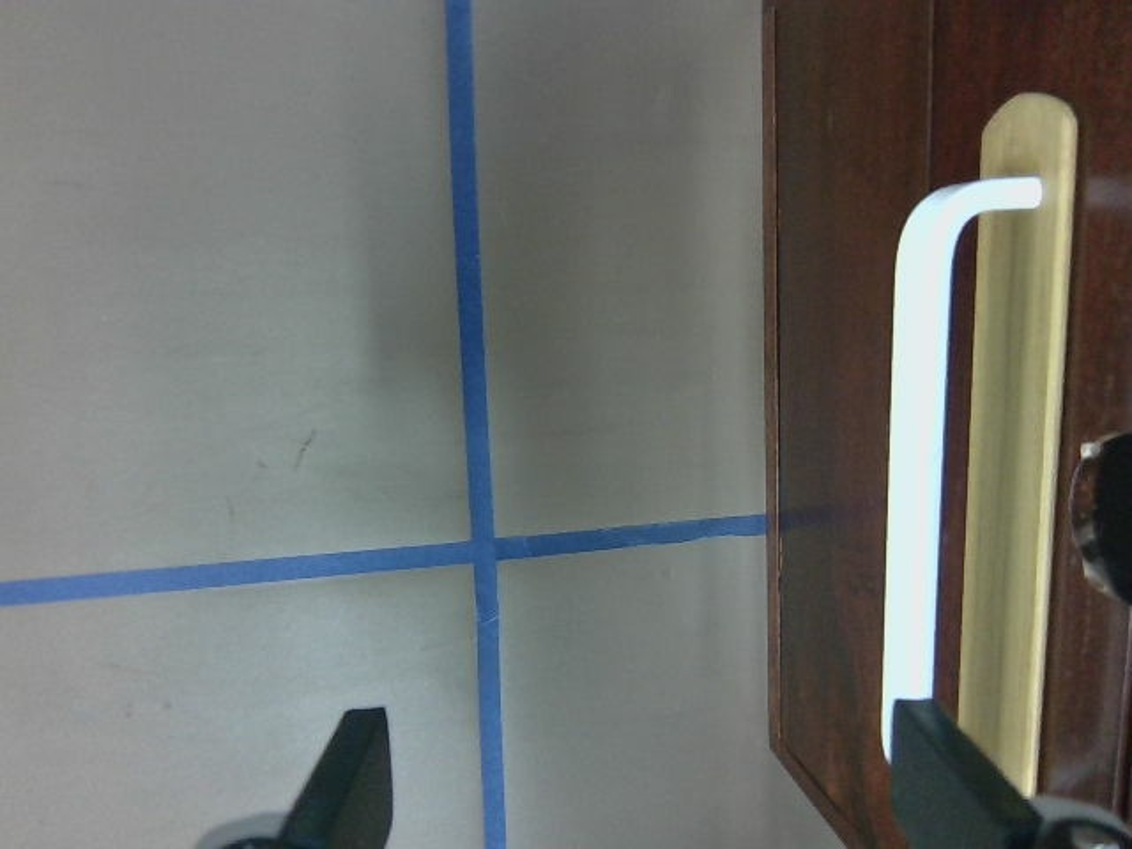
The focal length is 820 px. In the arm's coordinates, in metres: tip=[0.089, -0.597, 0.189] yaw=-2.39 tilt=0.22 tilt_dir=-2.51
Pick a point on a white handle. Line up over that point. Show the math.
White handle: pixel (922, 299)
Where the gripper would land: (502, 499)
Gap right in the picture ≈ 0.085 m
Gap up in the picture ≈ 0.081 m
Picture right, in the arm's axes = (cos(yaw), sin(yaw)) = (cos(-2.39), sin(-2.39)) = (-0.731, -0.683)
Picture up, in the arm's axes = (-sin(yaw), cos(yaw)) = (0.683, -0.731)
Move = gap right · picture right + gap up · picture up = 0.085 · (-0.731, -0.683) + 0.081 · (0.683, -0.731) = (-0.007, -0.117) m
Goal = tip + move = (0.089, -0.597) + (-0.007, -0.117) = (0.082, -0.714) m
Distance to move = √((-0.007)² + (-0.117)²) = 0.117 m
Lined up to begin with (within 0.02 m)? 0.117 ≥ 0.02, so no
